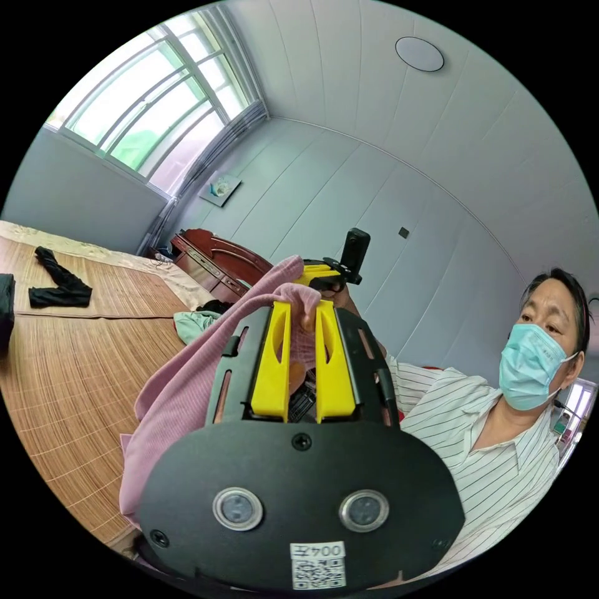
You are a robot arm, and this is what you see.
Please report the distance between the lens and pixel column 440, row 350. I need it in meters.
1.75 m.

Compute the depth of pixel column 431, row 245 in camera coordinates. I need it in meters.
1.80 m.

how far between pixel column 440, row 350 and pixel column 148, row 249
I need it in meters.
4.15 m.

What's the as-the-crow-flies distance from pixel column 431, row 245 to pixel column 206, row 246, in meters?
2.91 m.

